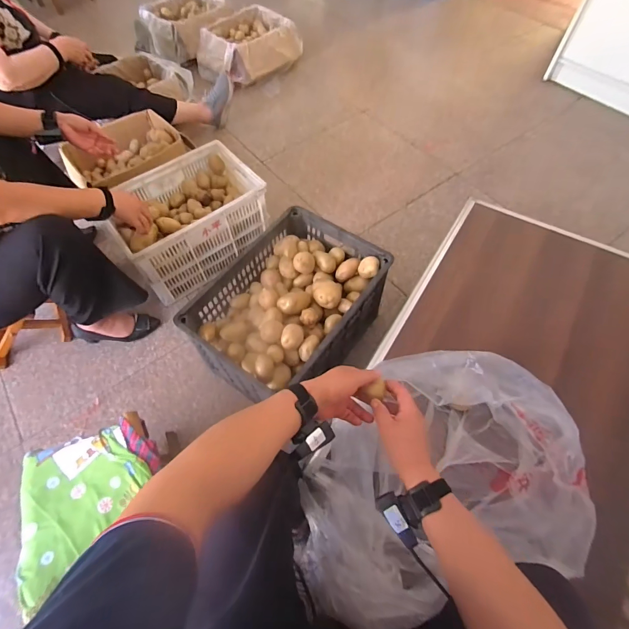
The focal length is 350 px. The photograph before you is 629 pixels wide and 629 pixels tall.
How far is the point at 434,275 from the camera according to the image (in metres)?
0.916

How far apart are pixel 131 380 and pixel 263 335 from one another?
0.513m

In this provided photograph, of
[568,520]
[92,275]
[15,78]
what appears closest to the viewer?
[568,520]

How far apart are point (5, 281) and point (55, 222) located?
19.1 cm

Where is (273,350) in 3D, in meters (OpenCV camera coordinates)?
(-0.096, 0.084, 0.811)

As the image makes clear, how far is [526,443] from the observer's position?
631 mm

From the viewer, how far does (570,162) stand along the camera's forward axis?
1645 mm

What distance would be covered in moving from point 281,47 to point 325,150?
728 mm

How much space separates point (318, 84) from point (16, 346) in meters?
1.966

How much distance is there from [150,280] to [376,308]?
70.5cm

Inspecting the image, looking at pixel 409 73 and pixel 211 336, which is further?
pixel 409 73

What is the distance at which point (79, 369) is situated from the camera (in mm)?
1075

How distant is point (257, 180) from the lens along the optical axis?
1152 mm

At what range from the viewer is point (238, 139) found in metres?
1.664

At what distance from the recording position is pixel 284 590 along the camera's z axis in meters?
0.542

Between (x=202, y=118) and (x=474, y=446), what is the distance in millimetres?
1705

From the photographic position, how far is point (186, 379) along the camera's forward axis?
41.54 inches

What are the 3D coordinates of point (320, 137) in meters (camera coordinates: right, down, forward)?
(0.027, -0.838, 1.668)

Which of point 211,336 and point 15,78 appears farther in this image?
point 15,78

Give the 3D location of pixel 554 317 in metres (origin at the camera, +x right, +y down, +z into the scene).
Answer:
(0.568, 0.007, 0.841)

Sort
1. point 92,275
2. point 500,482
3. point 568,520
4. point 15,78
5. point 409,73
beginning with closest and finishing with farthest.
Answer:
point 568,520 < point 500,482 < point 92,275 < point 15,78 < point 409,73

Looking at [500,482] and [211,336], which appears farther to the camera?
[211,336]

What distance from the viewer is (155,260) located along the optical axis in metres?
1.037
